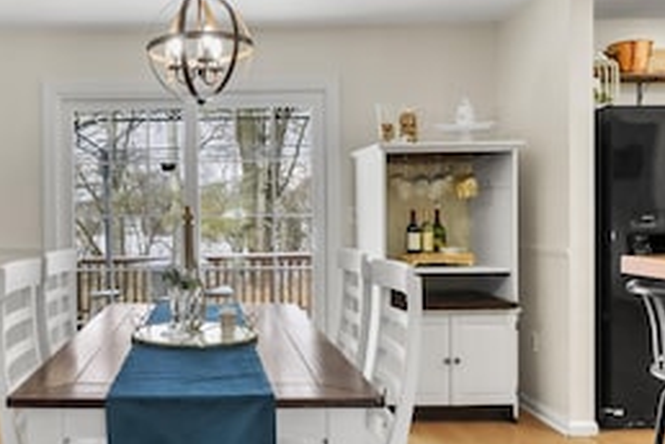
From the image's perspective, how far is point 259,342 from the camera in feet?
7.94

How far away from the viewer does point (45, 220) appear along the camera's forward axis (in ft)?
15.5

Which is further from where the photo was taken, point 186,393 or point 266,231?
point 266,231

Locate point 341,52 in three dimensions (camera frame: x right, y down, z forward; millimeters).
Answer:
(26, -1120, 5088)

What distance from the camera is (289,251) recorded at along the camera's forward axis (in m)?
5.09

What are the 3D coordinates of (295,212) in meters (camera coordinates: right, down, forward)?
(-0.28, -0.06, 5.09)

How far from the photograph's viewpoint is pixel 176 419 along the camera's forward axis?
5.73ft

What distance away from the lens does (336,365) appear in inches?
85.0

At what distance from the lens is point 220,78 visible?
264 centimetres

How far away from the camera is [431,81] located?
5187mm

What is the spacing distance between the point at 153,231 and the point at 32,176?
88cm

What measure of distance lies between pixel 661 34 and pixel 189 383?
450 cm

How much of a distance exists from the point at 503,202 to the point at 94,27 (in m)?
2.77

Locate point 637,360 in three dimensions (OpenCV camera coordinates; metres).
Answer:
(1.62, 0.76, 4.50)

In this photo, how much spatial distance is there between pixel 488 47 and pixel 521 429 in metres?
2.44

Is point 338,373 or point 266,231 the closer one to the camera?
point 338,373

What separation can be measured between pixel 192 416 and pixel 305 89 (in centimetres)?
354

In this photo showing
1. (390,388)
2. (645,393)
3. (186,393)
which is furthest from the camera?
(645,393)

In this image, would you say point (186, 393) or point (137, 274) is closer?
point (186, 393)

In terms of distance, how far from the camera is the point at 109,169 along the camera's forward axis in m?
4.85

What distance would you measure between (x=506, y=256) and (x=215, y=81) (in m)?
2.59

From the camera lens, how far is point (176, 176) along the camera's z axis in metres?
4.94

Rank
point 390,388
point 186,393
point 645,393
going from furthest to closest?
point 645,393
point 390,388
point 186,393
